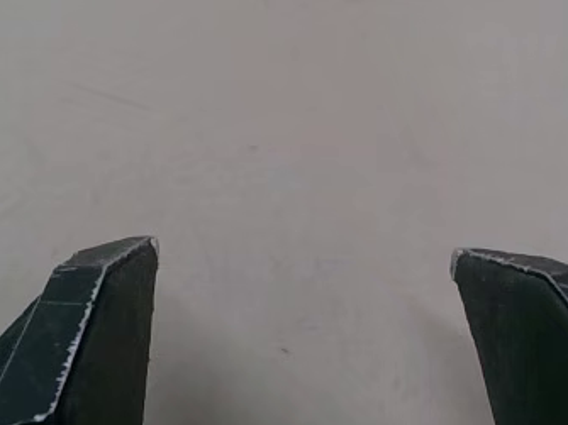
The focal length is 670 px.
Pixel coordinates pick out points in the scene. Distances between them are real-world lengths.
straight-line distance pixel column 4, row 75 to pixel column 306, row 9: 3 inches
more remote of pixel column 282, row 195 and pixel column 306, row 9: Pixel column 306, row 9
pixel column 258, row 129 camera depth: 6 inches
depth to pixel column 4, row 75: 6 inches
farther item, pixel column 12, row 336 vs pixel column 161, row 173: Pixel column 161, row 173
dist pixel column 258, row 129 to pixel column 345, row 88: 1 inch
lens-to-pixel column 345, row 88 distance: 6 inches
